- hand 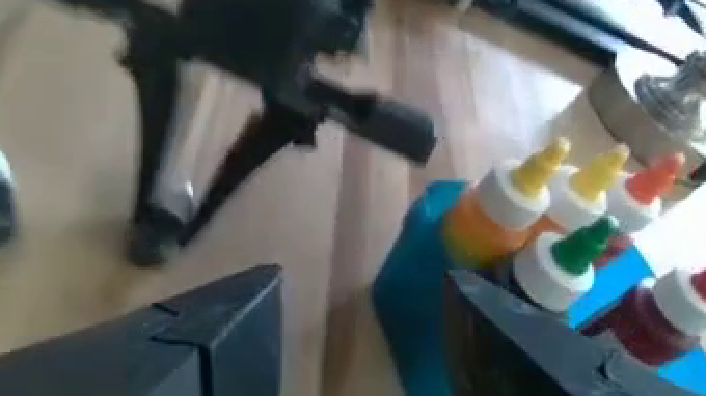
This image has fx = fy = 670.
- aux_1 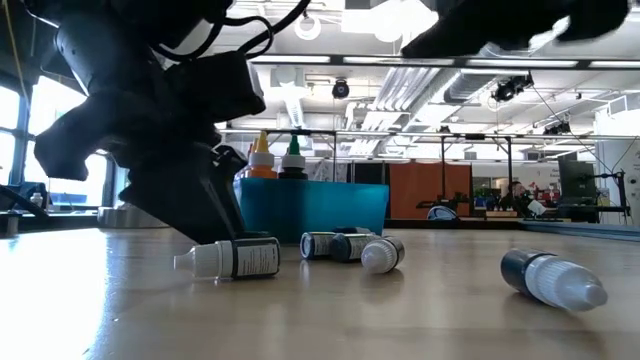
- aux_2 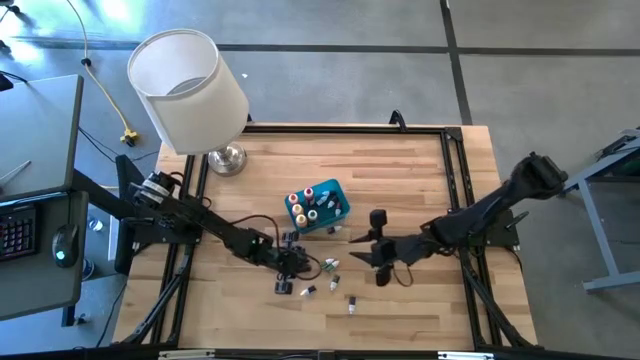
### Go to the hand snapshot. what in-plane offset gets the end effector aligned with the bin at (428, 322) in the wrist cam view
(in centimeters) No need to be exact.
right: 4 / down: 11

